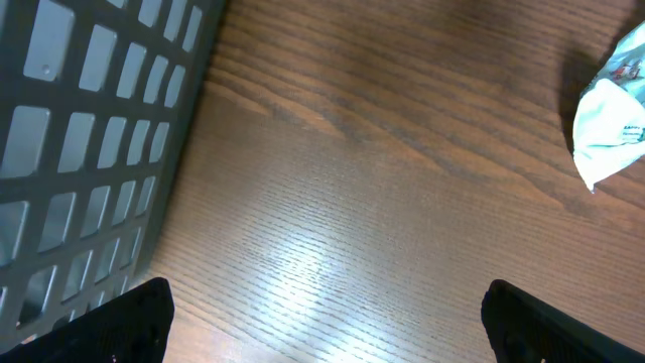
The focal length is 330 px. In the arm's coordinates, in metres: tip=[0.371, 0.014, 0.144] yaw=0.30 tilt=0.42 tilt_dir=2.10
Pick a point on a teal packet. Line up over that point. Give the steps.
Teal packet: at (610, 120)
Spot straight below the gripper: (343, 216)
Error right in the picture ≈ 0.163 m
Error up in the picture ≈ 0.067 m
Picture right, in the arm's axes = (cos(yaw), sin(yaw)) = (cos(0.30), sin(0.30)) = (0.955, 0.296)
Picture up, in the arm's axes = (-sin(yaw), cos(yaw)) = (-0.296, 0.955)
Move = error right × picture right + error up × picture up = 0.163 × (0.955, 0.296) + 0.067 × (-0.296, 0.955) = (0.136, 0.112) m
Target = tip + move = (0.371, 0.014) + (0.136, 0.112) = (0.507, 0.126) m
Distance to move = √(0.136² + 0.112²) = 0.176 m
Lined up to begin with (within 0.02 m)? 0.176 ≥ 0.02, so no
